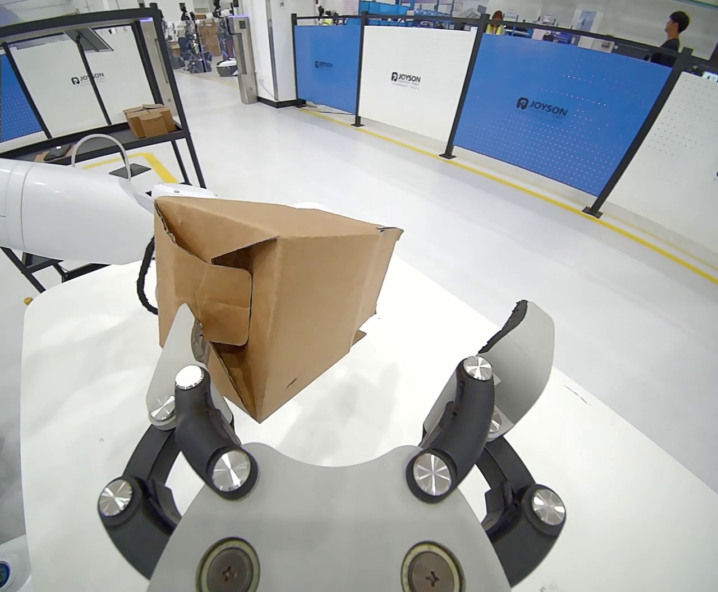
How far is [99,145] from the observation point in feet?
3.099

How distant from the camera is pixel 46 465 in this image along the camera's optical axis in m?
0.264

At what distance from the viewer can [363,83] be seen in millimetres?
3127

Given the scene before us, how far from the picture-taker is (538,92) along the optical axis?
1.951 meters

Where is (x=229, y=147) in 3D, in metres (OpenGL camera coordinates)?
(-1.134, 1.427, -2.701)

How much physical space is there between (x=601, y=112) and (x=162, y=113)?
2.700 meters

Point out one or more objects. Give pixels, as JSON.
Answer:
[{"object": "carton", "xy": [280, 297]}, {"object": "black rack", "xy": [100, 111]}]

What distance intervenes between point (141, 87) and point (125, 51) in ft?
1.145

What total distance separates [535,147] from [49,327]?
2987 mm

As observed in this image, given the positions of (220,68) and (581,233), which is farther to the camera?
(220,68)

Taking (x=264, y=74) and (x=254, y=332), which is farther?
(x=264, y=74)

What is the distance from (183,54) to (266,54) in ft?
5.064

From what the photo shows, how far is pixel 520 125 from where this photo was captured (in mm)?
2147

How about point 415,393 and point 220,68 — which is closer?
point 415,393

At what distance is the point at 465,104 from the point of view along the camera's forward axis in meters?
2.419

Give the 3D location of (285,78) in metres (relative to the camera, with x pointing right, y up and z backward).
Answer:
(-0.767, 2.929, -3.647)

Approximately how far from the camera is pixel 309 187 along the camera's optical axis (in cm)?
213.8

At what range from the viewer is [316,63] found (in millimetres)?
3434
